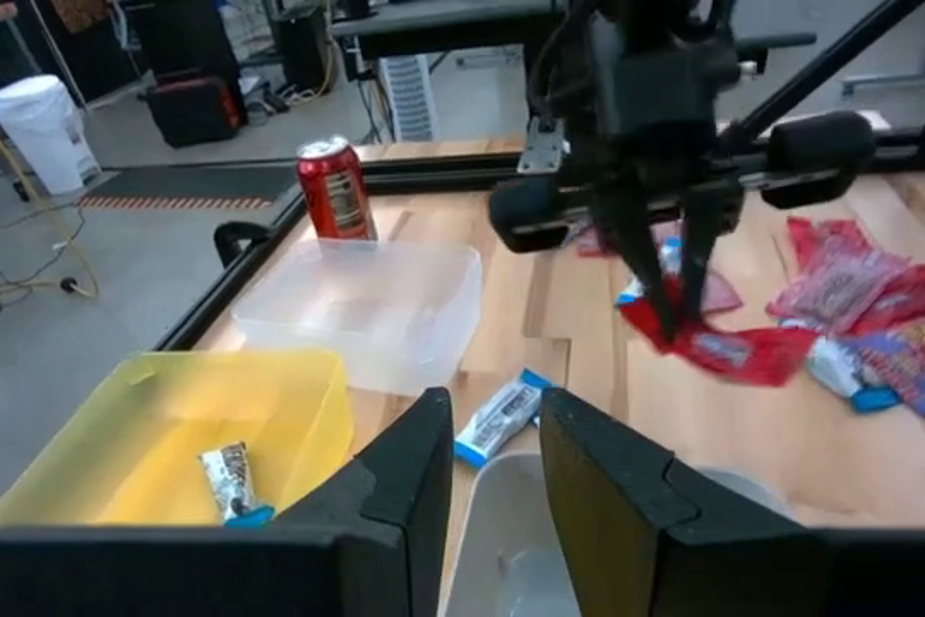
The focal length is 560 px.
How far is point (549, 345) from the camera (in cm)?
46.1
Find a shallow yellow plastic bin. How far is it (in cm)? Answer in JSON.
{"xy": [180, 403], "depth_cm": 45.1}
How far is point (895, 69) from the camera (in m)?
2.765
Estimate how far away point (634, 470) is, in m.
0.071
